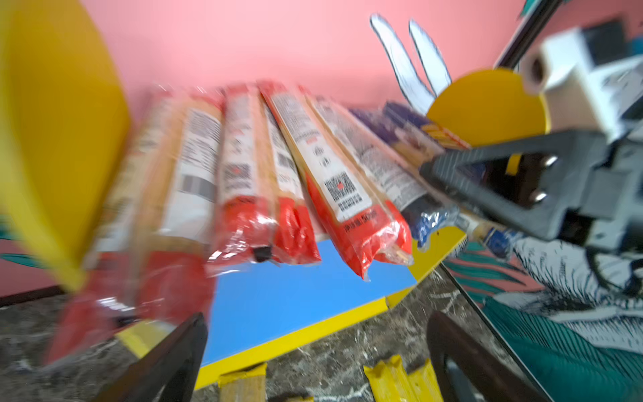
Q: Give me the side offset to the red-ended pack at pixel (360, 223), measured from the fingertips.
A: right by 3.7cm
Q: Along the tool's pointing axis, how far past the tip is the red-ended pack at pixel (360, 223)?
A: 9.3cm
